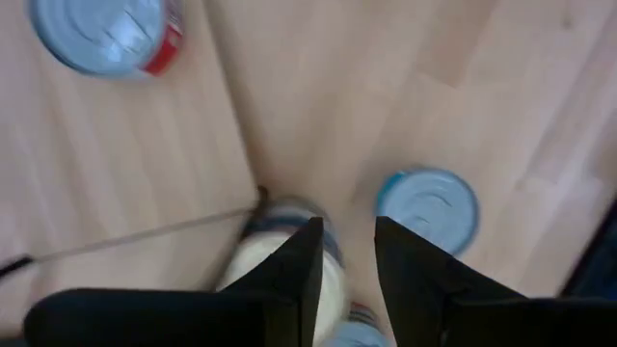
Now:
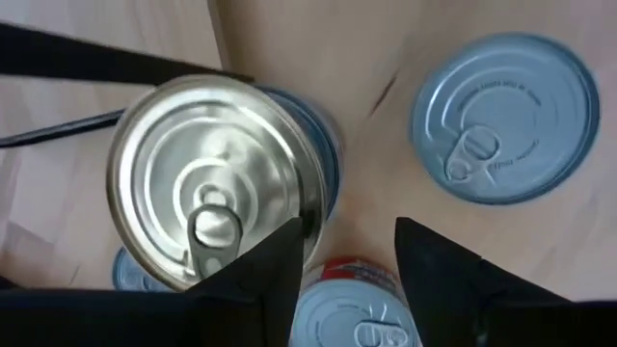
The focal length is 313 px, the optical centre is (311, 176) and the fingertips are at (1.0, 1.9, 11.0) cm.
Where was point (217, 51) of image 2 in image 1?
[250, 179]
